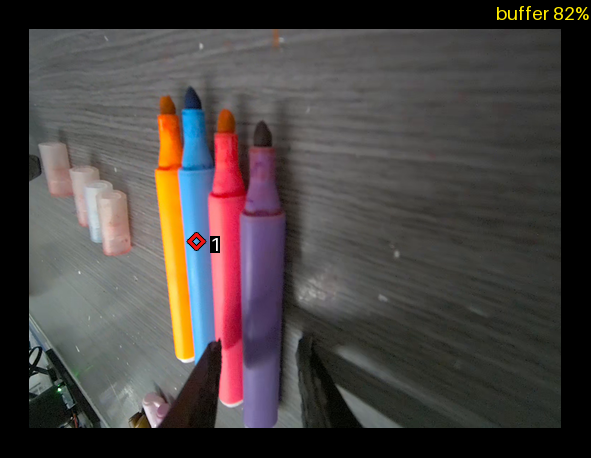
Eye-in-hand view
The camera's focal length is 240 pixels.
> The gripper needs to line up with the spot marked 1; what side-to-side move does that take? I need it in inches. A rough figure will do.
The left-right offset of the spot marked 1 with respect to the end effector is 1 inch to the left.
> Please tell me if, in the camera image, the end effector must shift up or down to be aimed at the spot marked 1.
Going by the hand-eye camera, the hand must shift toward the spot marked 1 up.
